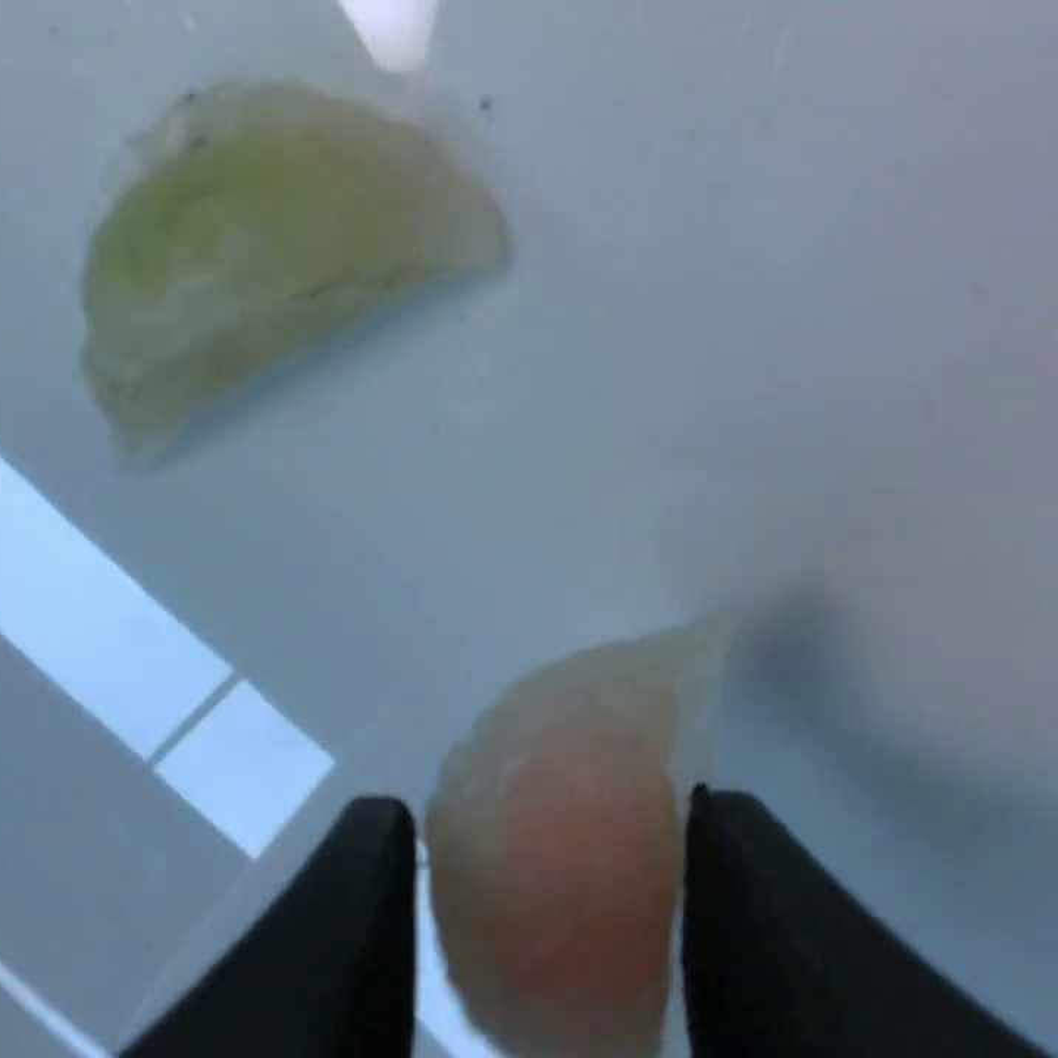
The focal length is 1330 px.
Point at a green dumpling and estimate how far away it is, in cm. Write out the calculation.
Position in the image: (265, 252)
Edge pixels: (86, 327), (432, 134)
Apparent size = √((432 - 86)² + (327 - 134)²) = 396 px
Real size ≈ 4.5 cm
Depth = focal length × real size / apparent size = 1330 × 4.5 / 396 = 15.1 cm
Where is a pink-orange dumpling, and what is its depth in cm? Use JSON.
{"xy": [562, 866], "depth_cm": 11.5}
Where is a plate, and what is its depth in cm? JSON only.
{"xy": [999, 368], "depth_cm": 13.2}
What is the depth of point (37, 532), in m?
0.166
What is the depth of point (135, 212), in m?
0.147
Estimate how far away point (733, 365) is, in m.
0.139
